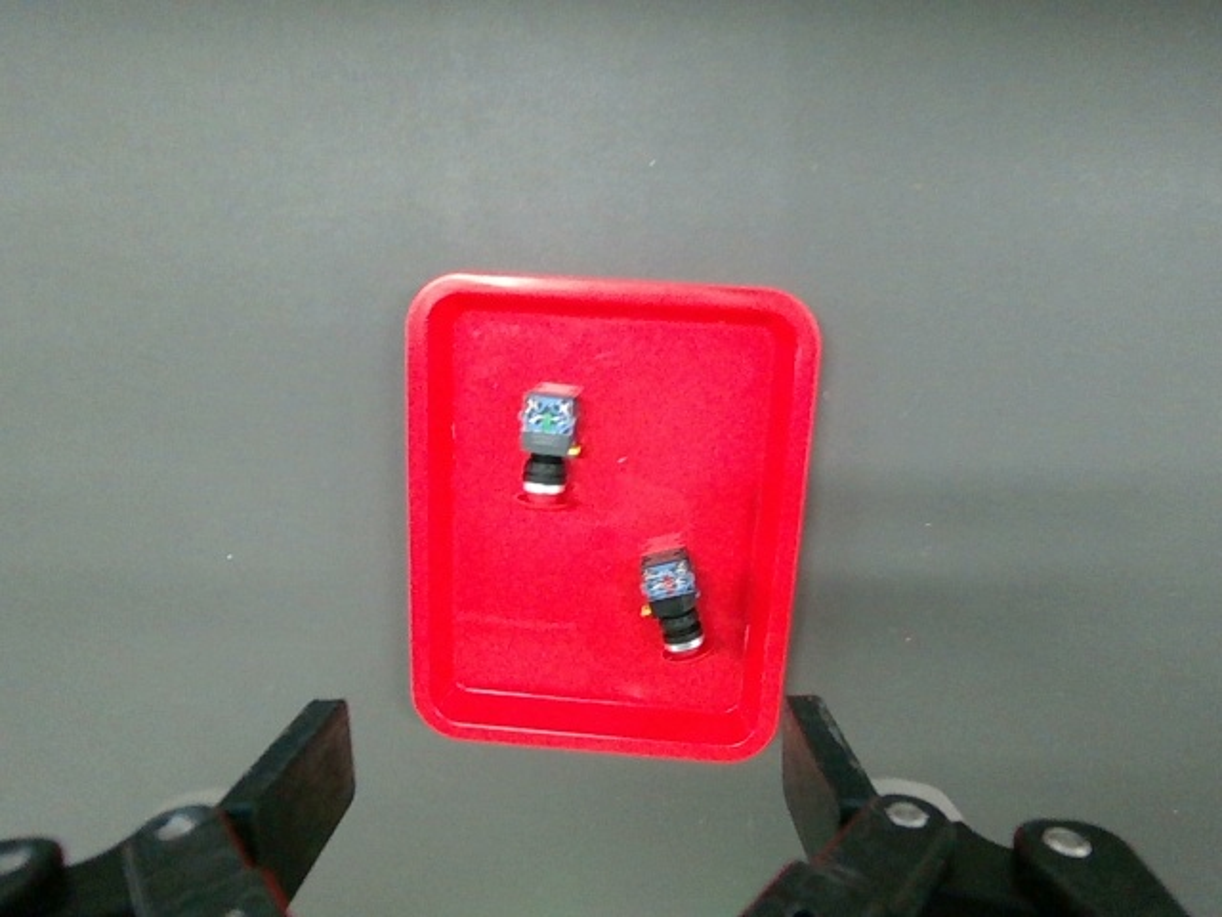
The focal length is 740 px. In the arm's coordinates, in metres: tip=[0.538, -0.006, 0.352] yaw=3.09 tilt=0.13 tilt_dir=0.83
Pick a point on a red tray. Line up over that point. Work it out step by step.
Red tray: pixel (537, 650)
Where the gripper would land: (643, 461)
Error right in the picture ≈ -0.081 m
Error up in the picture ≈ -0.143 m
Picture right, in the arm's axes = (cos(yaw), sin(yaw)) = (cos(3.09), sin(3.09)) = (-0.999, 0.052)
Picture up, in the arm's axes = (-sin(yaw), cos(yaw)) = (-0.052, -0.999)
Move = error right × picture right + error up × picture up = -0.081 × (-0.999, 0.052) + (-0.143) × (-0.052, -0.999) = (0.088, 0.139) m
Goal = tip + move = (0.538, -0.006) + (0.088, 0.139) = (0.626, 0.133) m
Distance to move = √(0.088² + 0.139²) = 0.165 m
Lined up before moving (within 0.02 m)? 0.165 ≥ 0.02, so no
